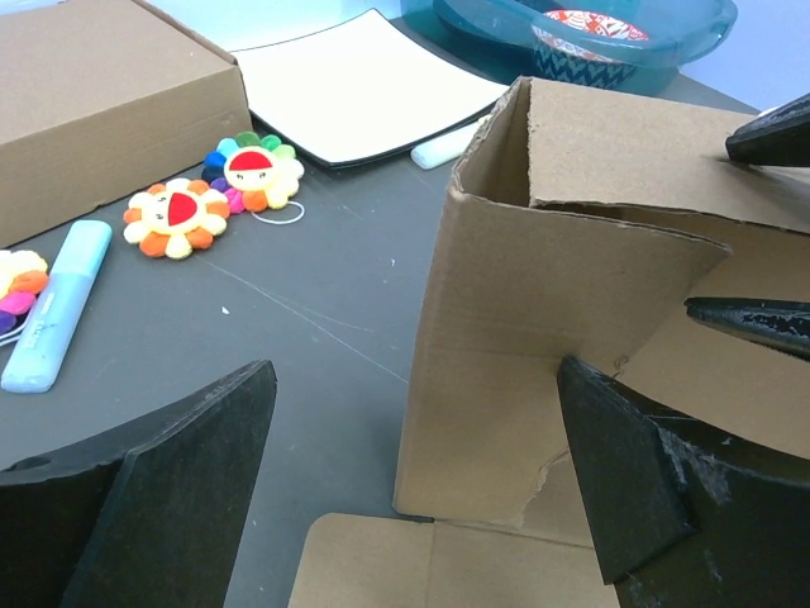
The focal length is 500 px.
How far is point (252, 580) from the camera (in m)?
0.211
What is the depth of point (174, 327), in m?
0.289
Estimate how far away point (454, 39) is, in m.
0.551
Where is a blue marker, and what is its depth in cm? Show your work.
Pixel: (34, 361)
Endpoints: (38, 299), (79, 317)
Size in the image = √((79 − 38)² + (317 − 299)²) = 45 px
Physical size ≈ 2.4 cm
Depth = focal length × physical size / size in the image = 500 × 2.4 / 45 = 26.7 cm
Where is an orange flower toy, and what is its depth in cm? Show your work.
Pixel: (175, 218)
Endpoints: (124, 219), (225, 219)
Size in the image = 225 − 124 = 101 px
Physical size ≈ 6.5 cm
Depth = focal length × physical size / size in the image = 500 × 6.5 / 101 = 32.2 cm
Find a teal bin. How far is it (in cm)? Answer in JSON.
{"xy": [623, 44], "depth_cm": 40.7}
